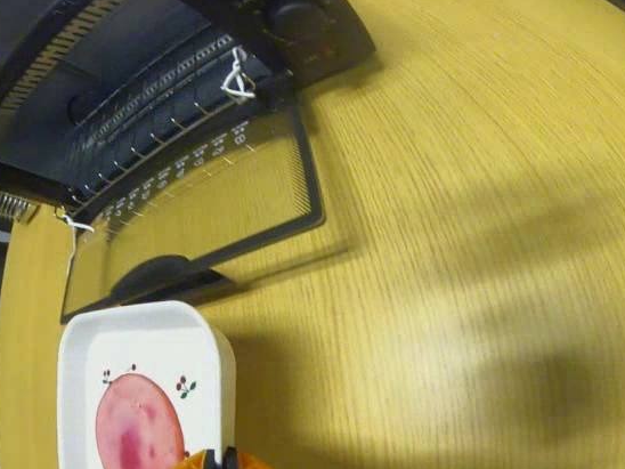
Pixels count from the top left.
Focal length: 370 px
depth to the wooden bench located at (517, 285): 17 cm
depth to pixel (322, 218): 17 cm
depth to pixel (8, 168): 25 cm
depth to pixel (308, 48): 22 cm
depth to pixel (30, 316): 37 cm
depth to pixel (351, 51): 23 cm
